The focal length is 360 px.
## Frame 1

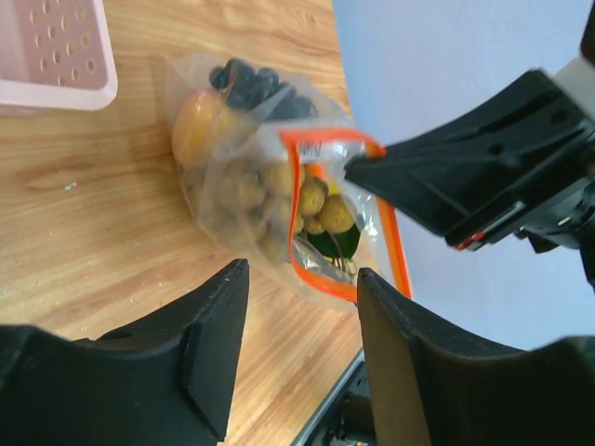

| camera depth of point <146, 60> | 320 millimeters |
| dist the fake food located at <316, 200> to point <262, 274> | 215 millimeters |
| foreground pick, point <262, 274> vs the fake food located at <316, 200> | The fake food located at <316, 200> |
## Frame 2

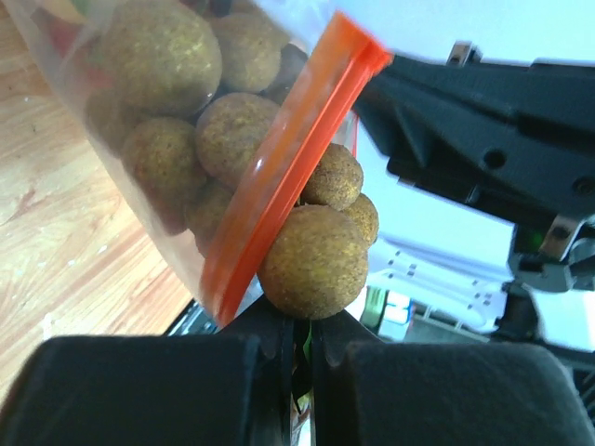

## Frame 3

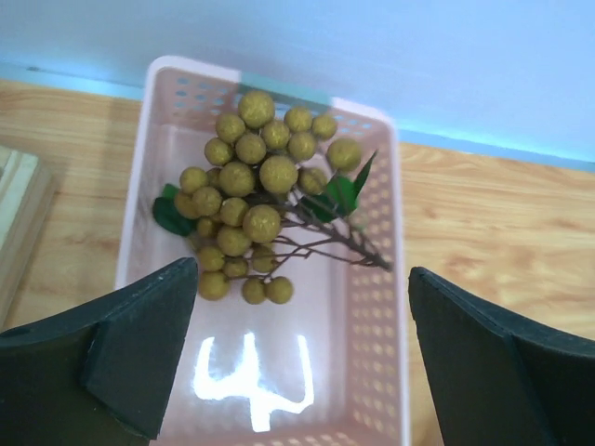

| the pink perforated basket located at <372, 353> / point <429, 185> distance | 229 millimeters |
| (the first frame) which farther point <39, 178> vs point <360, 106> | Point <360, 106> |
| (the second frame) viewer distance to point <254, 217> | 86 millimeters |
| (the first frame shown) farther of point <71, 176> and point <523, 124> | Point <71, 176> |
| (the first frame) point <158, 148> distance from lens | 324 millimeters |
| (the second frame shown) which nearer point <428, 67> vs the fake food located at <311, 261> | The fake food located at <311, 261> |
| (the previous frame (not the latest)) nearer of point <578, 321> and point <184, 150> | Point <184, 150> |
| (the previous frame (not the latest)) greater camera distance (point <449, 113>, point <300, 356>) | Point <449, 113> |
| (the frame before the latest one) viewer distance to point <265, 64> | 112 millimeters |
